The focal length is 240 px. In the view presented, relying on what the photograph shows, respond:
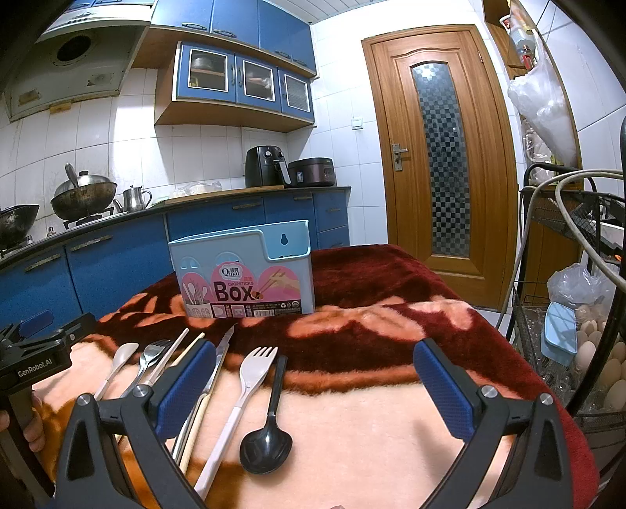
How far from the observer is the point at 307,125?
5.240 feet

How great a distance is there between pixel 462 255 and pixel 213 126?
177.9 centimetres

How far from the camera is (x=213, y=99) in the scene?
90.9 centimetres

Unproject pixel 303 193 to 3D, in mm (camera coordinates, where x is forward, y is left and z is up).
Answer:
(1265, 54, 427)

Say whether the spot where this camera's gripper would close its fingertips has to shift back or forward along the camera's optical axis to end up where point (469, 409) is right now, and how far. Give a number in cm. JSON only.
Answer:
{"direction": "back", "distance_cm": 7.3}

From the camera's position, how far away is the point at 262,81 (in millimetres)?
1126

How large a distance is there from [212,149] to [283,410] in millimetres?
1553

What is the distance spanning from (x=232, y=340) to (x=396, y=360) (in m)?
0.16

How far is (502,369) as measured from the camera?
13.6 cm

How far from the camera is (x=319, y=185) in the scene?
4.897 ft

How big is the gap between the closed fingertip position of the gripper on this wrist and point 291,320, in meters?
0.14

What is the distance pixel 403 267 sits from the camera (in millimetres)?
377

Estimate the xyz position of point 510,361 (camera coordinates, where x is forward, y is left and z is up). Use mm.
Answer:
(140, -165, -75)

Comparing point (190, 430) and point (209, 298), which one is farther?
point (209, 298)

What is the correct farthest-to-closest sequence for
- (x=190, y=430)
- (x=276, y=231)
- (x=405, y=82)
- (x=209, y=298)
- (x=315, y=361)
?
1. (x=405, y=82)
2. (x=276, y=231)
3. (x=209, y=298)
4. (x=315, y=361)
5. (x=190, y=430)

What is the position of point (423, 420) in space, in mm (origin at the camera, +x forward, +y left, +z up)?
(118, -69, -93)

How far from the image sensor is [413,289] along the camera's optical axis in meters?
0.32

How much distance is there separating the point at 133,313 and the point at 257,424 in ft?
1.05

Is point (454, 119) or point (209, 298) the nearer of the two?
point (209, 298)

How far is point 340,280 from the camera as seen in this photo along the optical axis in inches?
14.87

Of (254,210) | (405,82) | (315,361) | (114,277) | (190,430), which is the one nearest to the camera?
(190,430)

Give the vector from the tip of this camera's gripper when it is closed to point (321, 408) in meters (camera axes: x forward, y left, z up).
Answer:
(0.013, -0.004, -0.055)

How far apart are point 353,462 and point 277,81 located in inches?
69.91

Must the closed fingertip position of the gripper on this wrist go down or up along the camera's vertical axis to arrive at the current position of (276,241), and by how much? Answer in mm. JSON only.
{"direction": "up", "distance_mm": 79}

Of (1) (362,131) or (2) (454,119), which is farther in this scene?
(1) (362,131)

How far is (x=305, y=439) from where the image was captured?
11.9 centimetres

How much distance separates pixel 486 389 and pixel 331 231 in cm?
149.0
